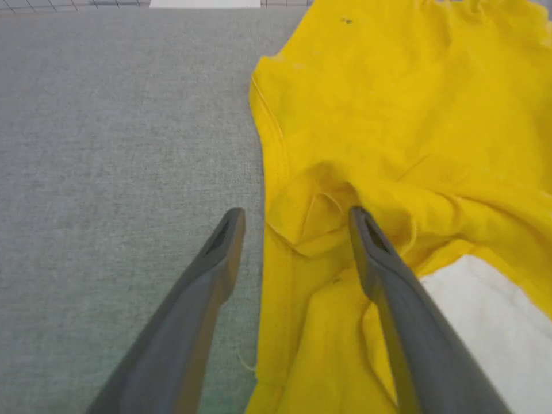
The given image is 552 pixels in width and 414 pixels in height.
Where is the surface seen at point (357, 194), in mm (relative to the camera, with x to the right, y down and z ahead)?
(31, -5, 106)

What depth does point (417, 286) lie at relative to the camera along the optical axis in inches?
2.82

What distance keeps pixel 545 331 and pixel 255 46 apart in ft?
0.690

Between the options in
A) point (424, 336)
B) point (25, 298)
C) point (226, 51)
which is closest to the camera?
point (424, 336)

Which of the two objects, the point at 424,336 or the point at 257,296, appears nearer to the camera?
the point at 424,336

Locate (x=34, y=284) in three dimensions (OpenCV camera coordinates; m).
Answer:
(-0.100, 0.032, 0.117)

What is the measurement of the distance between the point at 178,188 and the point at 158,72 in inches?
3.35

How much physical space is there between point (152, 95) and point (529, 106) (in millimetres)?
221

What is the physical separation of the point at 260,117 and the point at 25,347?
0.464 ft

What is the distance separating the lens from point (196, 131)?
149 millimetres

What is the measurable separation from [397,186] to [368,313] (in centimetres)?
5.0

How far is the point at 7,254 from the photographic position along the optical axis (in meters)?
0.122

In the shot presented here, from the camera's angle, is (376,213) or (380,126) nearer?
(376,213)

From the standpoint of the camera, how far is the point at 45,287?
11.7cm

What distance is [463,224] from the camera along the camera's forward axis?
0.106 metres

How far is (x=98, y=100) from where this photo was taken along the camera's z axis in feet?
0.522

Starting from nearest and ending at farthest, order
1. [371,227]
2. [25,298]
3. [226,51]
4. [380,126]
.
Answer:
[371,227]
[25,298]
[380,126]
[226,51]

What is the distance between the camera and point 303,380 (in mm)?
100

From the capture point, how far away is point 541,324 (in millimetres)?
102

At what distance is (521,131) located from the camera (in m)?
0.147

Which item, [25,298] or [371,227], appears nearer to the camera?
[371,227]

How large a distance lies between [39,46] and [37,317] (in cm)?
18.0

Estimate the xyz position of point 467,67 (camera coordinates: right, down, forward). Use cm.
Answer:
(12.0, -8.7, 16.5)
